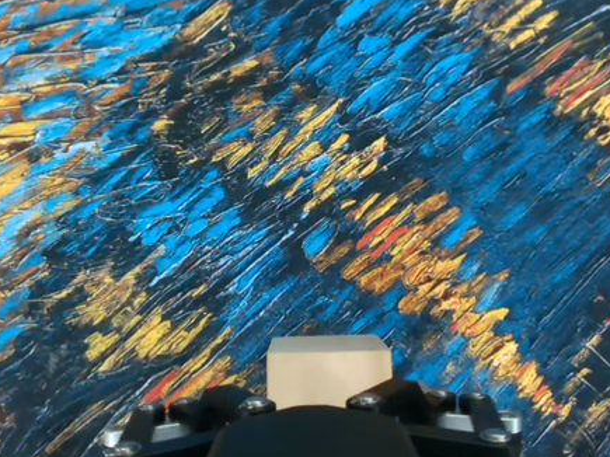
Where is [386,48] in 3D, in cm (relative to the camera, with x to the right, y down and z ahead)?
(4.7, -10.4, 36.6)

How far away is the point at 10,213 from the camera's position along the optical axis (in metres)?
0.359

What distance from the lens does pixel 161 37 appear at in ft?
1.194

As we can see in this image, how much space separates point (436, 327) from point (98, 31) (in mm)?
256

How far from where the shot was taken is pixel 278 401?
299 mm

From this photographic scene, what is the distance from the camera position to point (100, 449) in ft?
1.165

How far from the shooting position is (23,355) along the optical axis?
1.164 ft

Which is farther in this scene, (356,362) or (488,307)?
(488,307)

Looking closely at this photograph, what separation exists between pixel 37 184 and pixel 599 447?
0.352 metres

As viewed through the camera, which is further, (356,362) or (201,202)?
(201,202)

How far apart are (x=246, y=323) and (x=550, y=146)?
203 millimetres

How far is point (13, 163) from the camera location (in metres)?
0.361

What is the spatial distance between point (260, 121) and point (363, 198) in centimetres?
7.4

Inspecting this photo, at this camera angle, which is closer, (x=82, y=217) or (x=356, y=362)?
(x=356, y=362)

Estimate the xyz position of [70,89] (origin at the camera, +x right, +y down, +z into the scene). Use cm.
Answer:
(-13.3, -7.9, 36.2)

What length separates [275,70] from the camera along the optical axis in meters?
0.364

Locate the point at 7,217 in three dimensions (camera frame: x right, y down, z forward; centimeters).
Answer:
(-16.7, -0.6, 35.9)

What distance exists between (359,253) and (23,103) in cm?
20.9

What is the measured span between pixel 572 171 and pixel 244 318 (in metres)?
0.208

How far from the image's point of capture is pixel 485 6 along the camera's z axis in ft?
1.209

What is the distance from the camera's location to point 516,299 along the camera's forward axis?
361 mm
